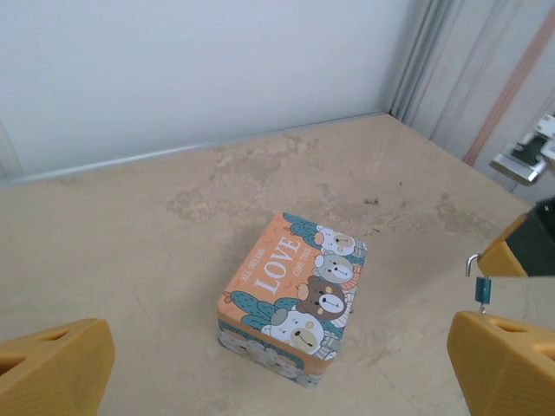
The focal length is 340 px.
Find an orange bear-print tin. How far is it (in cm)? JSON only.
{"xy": [286, 303], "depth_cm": 35.3}
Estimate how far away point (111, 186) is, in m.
0.561
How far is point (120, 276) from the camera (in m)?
0.437
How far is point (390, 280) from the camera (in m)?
0.490
